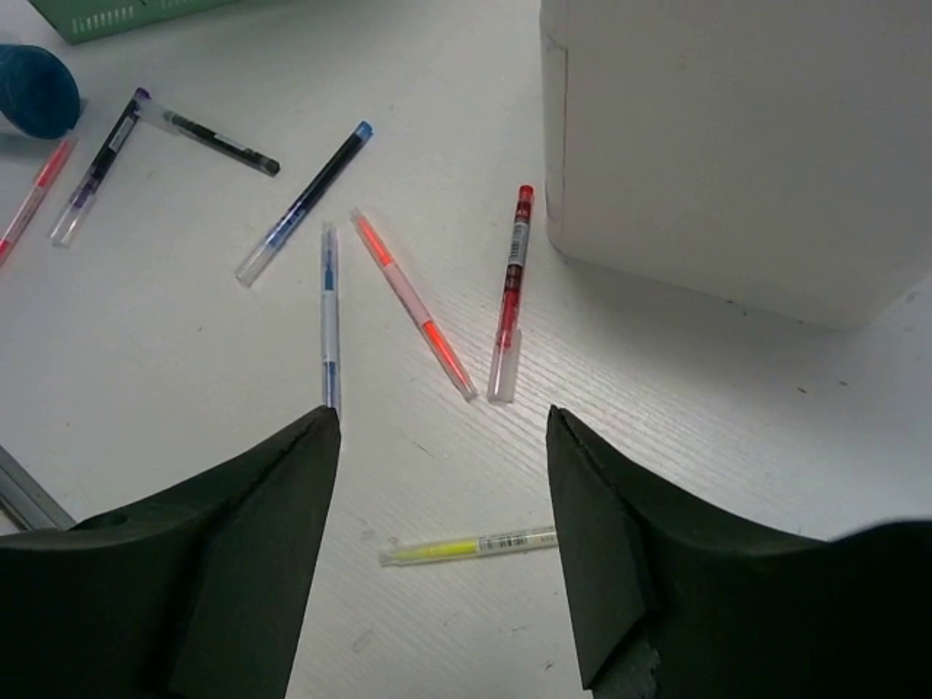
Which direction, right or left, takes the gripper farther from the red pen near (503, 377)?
left
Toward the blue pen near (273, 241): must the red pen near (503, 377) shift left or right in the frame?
left
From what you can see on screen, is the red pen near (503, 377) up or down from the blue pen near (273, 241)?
down
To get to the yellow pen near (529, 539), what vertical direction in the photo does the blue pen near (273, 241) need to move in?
down
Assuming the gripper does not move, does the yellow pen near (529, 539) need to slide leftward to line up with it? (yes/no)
Yes
